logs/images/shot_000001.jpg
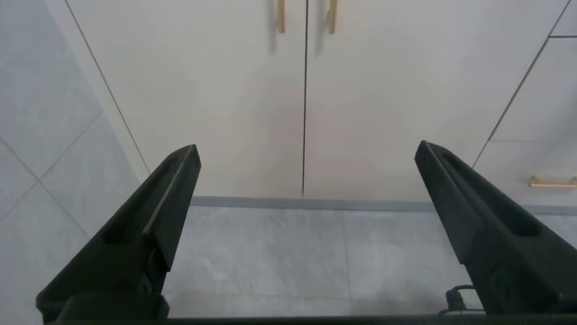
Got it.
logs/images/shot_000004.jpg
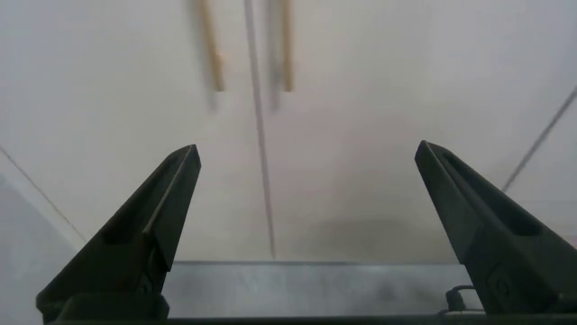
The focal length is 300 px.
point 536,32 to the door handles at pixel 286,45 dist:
27.2 cm.
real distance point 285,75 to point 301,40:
4.2 cm.
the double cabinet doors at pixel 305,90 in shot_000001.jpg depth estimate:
59.4 cm.
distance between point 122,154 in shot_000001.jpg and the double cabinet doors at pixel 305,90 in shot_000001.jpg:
48.7 cm.
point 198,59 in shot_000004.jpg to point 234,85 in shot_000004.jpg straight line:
5.1 cm.
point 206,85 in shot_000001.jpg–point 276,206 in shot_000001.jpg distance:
47.8 cm.
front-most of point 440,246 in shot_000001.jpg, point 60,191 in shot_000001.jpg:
Point 60,191 in shot_000001.jpg.
